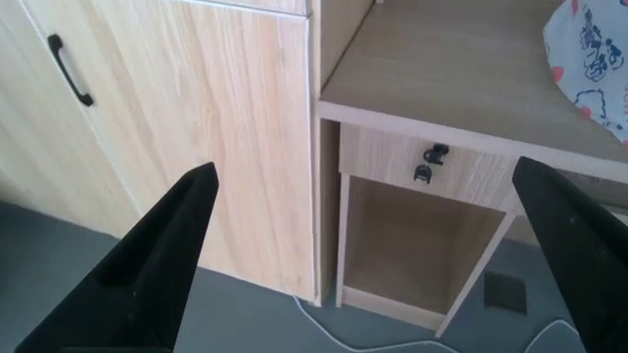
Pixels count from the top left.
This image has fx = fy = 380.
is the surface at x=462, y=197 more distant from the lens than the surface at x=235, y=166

No

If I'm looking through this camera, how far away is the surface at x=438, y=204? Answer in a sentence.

Looking through the camera, the surface at x=438, y=204 is about 110.5 centimeters away.

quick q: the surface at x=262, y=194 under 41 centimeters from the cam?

No

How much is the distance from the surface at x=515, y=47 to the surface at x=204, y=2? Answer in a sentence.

The actual distance between the surface at x=515, y=47 and the surface at x=204, y=2 is close to 49.0 centimeters.

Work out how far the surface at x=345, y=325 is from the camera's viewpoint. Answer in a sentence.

Looking through the camera, the surface at x=345, y=325 is about 100.9 centimeters away.

